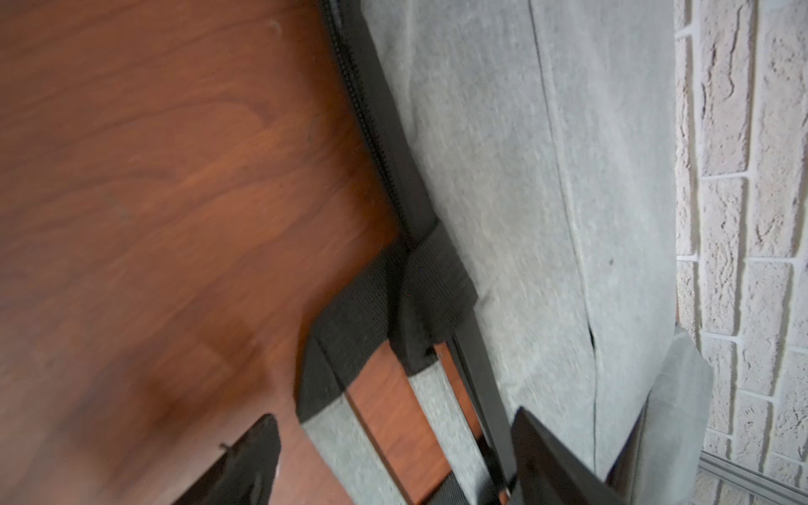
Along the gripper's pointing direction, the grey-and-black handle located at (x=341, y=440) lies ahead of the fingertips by 0.6 inches.
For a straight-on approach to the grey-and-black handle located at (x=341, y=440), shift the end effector 1.0 inches to the left and 1.5 inches down.
